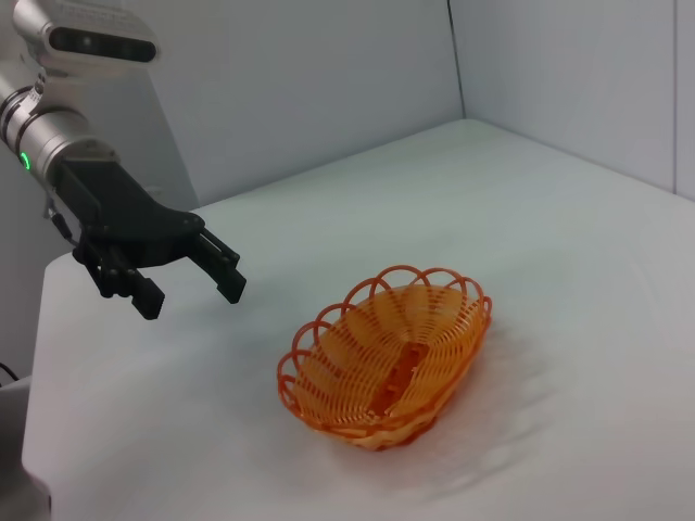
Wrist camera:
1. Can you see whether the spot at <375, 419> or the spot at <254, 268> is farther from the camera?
spot at <254, 268>
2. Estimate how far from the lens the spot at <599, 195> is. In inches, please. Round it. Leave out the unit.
25
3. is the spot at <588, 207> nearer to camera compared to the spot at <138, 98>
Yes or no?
Yes
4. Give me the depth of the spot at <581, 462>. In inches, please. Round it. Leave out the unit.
14
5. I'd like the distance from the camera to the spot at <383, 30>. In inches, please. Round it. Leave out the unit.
34
